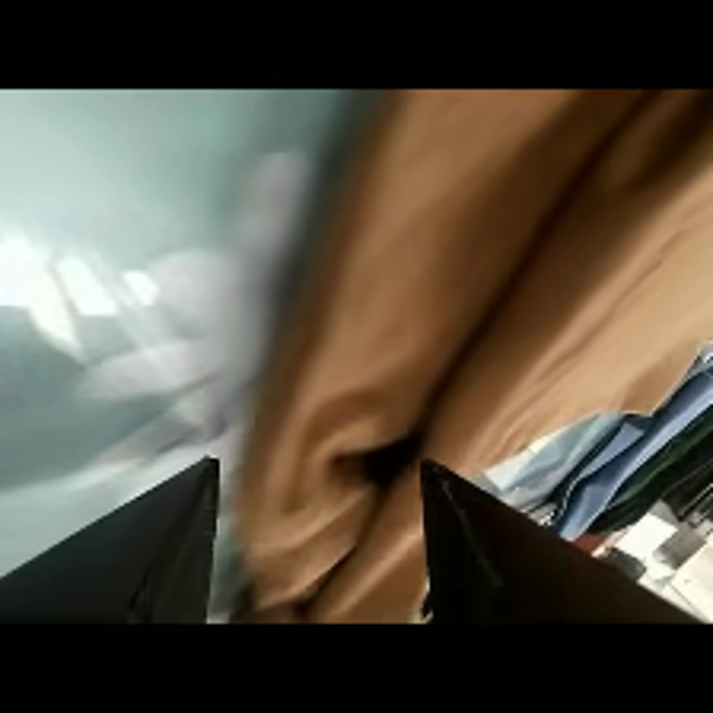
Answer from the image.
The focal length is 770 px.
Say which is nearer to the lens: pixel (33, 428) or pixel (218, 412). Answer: It's pixel (33, 428).
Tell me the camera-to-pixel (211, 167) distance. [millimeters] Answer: Approximately 114 millimetres.
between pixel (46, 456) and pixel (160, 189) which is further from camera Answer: Pixel (46, 456) is farther.
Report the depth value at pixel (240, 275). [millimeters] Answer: Pixel (240, 275) sits about 137 millimetres away.
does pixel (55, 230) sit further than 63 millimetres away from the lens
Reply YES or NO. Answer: YES.
